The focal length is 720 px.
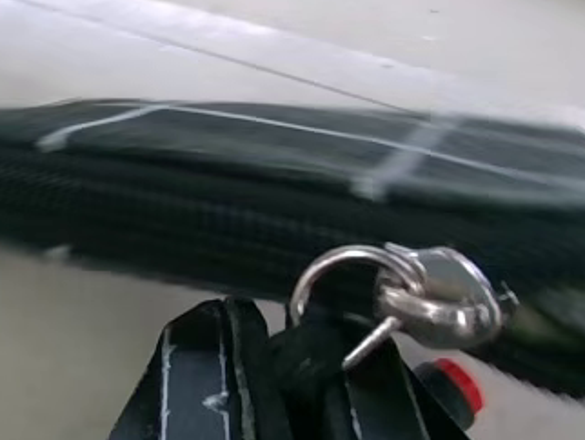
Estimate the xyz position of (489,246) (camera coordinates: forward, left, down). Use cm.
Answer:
(8.0, -2.1, 0.3)

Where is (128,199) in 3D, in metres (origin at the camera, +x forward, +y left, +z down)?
(0.086, 0.020, -0.003)

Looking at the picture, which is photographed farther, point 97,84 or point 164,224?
point 97,84

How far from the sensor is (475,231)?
0.081 metres

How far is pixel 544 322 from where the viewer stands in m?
0.080

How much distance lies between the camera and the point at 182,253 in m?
0.087

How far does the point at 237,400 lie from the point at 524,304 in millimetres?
33

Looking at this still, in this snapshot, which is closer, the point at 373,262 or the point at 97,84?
the point at 373,262

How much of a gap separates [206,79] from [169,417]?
7.16 inches

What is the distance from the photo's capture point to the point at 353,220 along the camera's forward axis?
0.082 metres

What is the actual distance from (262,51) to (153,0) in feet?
0.163

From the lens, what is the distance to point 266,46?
243mm

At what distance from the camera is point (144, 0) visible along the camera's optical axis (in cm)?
25.9

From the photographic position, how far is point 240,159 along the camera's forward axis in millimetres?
86

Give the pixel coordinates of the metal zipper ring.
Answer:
(406, 293)

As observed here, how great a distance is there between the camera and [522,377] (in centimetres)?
8.4

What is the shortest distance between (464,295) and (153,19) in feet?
0.674
